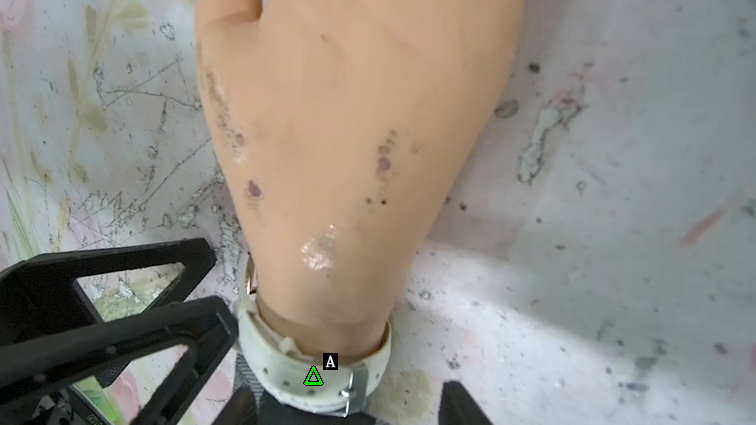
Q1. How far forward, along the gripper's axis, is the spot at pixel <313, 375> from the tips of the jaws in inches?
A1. 0.5 inches

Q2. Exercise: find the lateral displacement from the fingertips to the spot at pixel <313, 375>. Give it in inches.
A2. left: 0.4 inches

